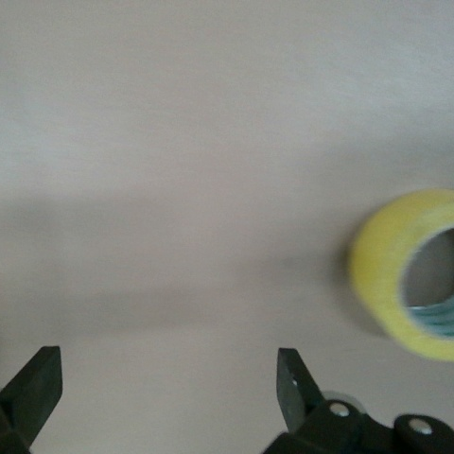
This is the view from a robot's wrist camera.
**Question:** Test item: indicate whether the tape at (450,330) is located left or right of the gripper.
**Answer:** right

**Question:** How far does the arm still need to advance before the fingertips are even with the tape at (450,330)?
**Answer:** 8.3 cm

